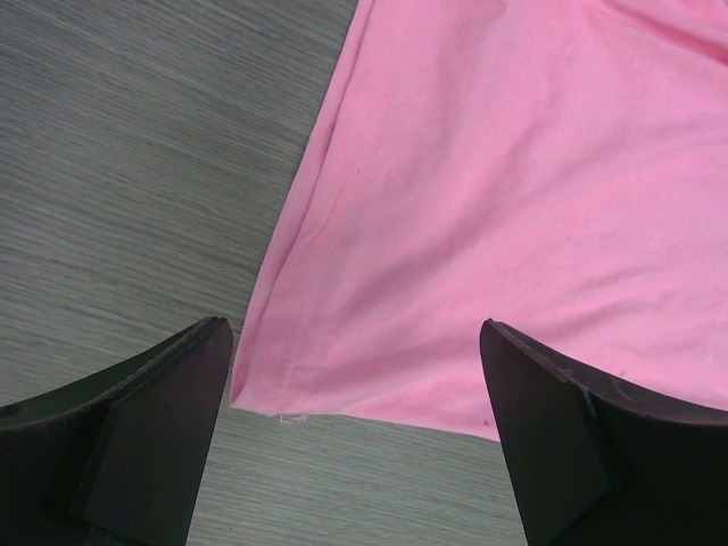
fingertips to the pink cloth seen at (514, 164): 15 cm
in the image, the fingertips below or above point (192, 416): above
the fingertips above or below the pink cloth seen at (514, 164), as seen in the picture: below
